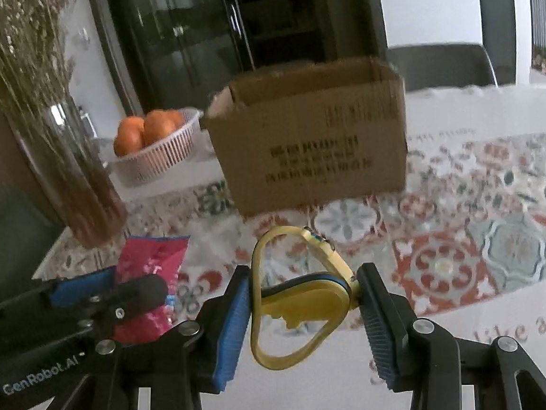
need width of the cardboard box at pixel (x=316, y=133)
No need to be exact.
Approx. 23 centimetres.
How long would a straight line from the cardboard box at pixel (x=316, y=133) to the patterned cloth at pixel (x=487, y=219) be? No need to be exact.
Approx. 23 centimetres.
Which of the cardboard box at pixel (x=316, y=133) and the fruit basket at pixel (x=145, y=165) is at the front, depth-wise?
The cardboard box.
